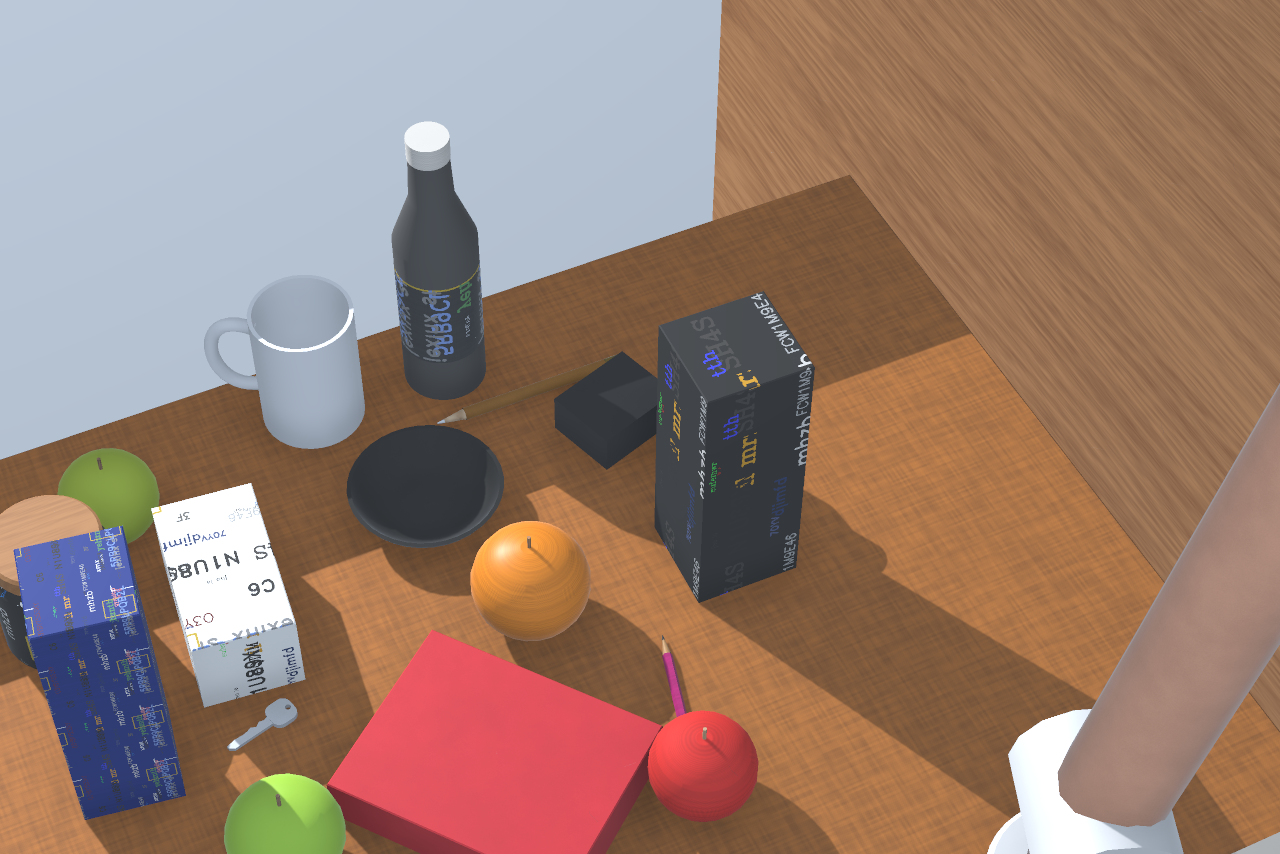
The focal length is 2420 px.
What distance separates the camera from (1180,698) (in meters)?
1.273

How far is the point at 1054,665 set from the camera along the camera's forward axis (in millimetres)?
1612

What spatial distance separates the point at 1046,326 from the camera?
3039mm

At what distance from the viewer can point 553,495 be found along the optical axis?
5.588 feet

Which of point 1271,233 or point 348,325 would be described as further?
point 1271,233

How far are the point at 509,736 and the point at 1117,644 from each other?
417 millimetres

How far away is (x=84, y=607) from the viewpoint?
1.395m

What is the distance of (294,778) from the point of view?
1.477 m

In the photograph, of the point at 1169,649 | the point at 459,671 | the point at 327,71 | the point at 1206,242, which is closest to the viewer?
the point at 1169,649

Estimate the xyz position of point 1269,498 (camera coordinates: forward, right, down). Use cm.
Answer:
(116.3, 30.3, 3.4)

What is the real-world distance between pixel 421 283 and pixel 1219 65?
198.9 centimetres

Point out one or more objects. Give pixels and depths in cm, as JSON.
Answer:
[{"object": "key", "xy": [272, 718], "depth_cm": 157.5}, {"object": "pencil", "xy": [673, 680], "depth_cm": 159.4}]

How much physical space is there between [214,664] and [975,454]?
560 millimetres

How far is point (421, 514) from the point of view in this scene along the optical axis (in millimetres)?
1686

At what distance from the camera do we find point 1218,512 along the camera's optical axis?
1203 mm

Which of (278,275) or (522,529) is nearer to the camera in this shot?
(522,529)

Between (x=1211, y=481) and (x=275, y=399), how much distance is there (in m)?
1.508

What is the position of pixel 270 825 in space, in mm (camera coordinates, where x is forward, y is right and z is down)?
(1451, -222, 239)
